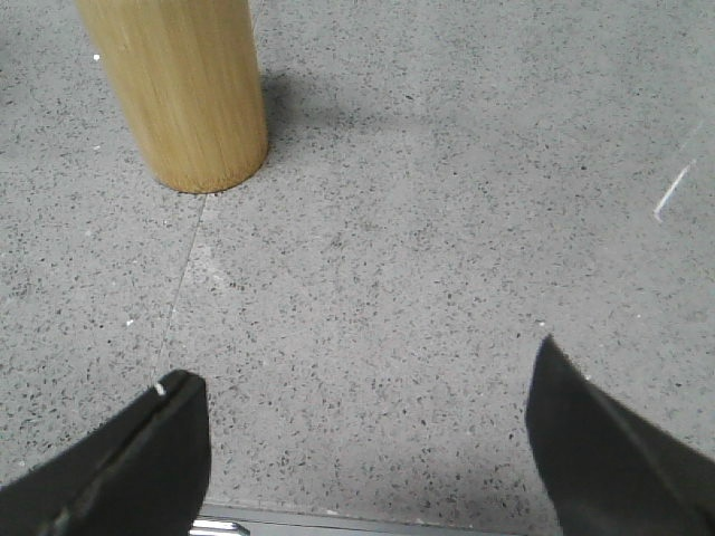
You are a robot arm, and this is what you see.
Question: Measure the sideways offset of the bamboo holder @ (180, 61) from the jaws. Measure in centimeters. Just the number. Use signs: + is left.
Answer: 8.7

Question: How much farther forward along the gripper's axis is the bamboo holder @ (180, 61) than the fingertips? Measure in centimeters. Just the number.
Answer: 17.9

